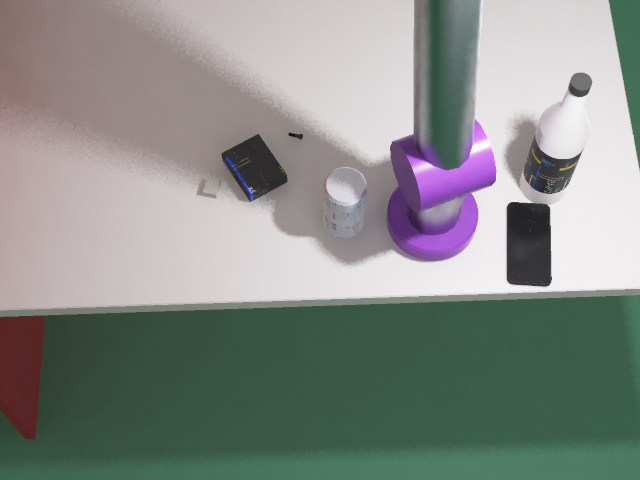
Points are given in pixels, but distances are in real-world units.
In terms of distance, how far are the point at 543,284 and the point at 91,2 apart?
930 millimetres

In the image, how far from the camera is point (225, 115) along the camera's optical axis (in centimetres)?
189.1

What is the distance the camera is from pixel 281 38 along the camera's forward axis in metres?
1.958

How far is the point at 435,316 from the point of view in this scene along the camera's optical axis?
2467 millimetres

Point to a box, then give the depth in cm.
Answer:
[254, 167], 181.8 cm

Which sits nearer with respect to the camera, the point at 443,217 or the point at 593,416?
the point at 443,217

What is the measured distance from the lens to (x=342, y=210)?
1699mm

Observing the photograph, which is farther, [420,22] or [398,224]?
[398,224]

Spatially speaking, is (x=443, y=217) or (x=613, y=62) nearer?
(x=443, y=217)

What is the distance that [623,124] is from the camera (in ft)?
6.174

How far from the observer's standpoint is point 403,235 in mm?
1754

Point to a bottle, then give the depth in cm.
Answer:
(557, 144), 164.9 cm

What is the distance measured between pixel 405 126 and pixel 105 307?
22.65 inches

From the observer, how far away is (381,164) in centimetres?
184.9

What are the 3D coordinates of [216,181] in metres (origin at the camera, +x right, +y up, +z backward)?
(-0.167, 0.095, -1.820)

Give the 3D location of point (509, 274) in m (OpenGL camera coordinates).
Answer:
(0.295, -0.054, -1.755)

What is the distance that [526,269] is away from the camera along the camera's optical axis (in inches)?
69.22

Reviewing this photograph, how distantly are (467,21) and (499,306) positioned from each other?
3.984 feet

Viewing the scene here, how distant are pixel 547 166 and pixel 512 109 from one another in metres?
0.216
